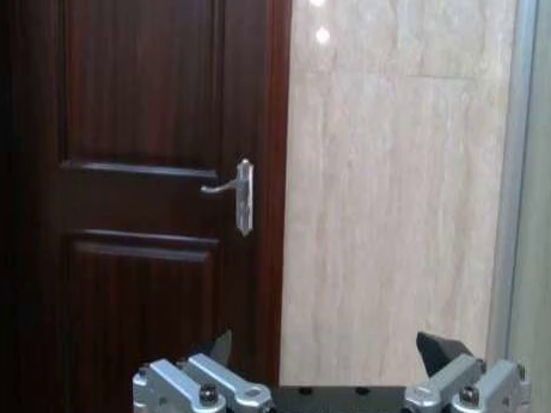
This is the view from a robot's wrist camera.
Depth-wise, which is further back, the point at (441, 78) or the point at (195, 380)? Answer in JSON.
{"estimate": "point at (441, 78)"}
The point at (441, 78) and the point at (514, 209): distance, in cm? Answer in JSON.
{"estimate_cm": 27.3}
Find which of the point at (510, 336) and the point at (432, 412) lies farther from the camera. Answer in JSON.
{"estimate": "point at (510, 336)"}
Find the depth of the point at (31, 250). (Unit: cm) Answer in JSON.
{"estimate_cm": 112.5}
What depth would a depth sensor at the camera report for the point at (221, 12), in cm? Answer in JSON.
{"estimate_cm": 100.4}
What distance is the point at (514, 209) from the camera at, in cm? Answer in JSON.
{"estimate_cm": 82.1}
